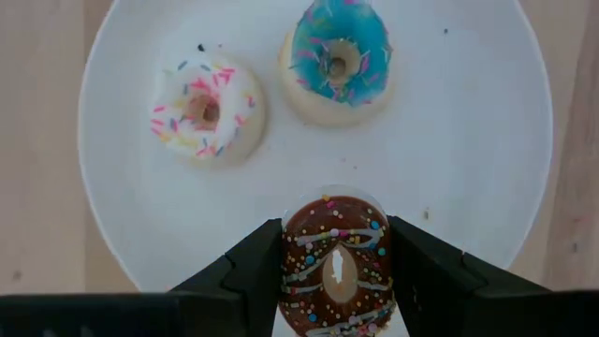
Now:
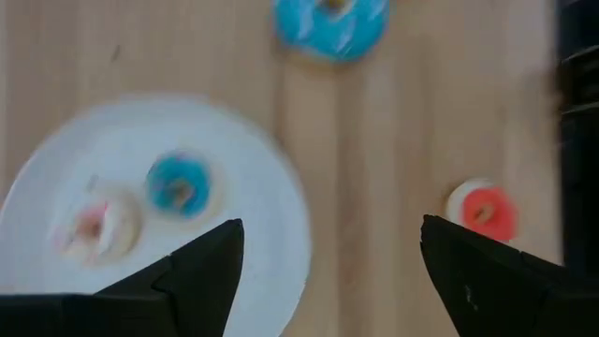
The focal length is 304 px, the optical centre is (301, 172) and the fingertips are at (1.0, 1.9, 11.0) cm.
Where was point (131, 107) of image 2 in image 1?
out of view
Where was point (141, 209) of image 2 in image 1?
[269, 90]
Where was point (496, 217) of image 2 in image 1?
out of view
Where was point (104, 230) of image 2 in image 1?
[221, 116]
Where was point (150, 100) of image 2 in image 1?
out of view
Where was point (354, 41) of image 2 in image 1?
out of view
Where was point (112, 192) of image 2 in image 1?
[232, 59]
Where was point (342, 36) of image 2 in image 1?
out of view
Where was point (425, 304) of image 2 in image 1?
out of view
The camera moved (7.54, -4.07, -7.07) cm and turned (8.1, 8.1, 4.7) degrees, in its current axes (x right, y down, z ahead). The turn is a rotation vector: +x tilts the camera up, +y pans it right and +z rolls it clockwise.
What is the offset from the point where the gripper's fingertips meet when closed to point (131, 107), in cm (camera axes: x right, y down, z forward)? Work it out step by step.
Match in image 1: out of view, so can't triangulate
Estimated depth ≈ 19.9 cm
Right of the camera ≈ -11.3 cm
Down from the camera ≈ -4.3 cm
Offset = (right, down, depth) − fingertips = (-11.3, -4.3, 19.9) − (1.0, 1.9, 11.0) = (-12.3, -6.2, 8.9) cm
Would the fingertips close on that exact spot? no
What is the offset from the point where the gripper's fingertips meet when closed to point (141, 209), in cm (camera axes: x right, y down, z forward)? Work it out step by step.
Match in image 1: (269, 90)
Lens distortion: small
With the camera's turn undone = (269, 90) rotated by (-8.1, -8.1, -4.7) degrees = (221, 138)
Disparity in x = 221 − 141 = 80 px
Pixels from centre = 221 − 301 = -80 px
Depth = (focal length × move right − pixels from centre × move ahead) / disparity = (304 × 7.54 − (-80) × (-7.07)) / 80 = (2292.16 − 565.6) / 80 = 1726.56 / 80 = 21.6 cm
Right of the camera = (x − centre x) × depth / focal length = (141 − 301) × 21.6 / 304 = -11.4 cm
Down from the camera = (y − centre y) × depth / focal length = (209 − 172) × 21.6 / 304 = 2.6 cm
Offset = (right, down, depth) − fingertips = (-11.4, 2.6, 21.6) − (1.0, 1.9, 11.0) = (-12.4, 0.7, 10.6) cm
Would the fingertips close on that exact spot? no
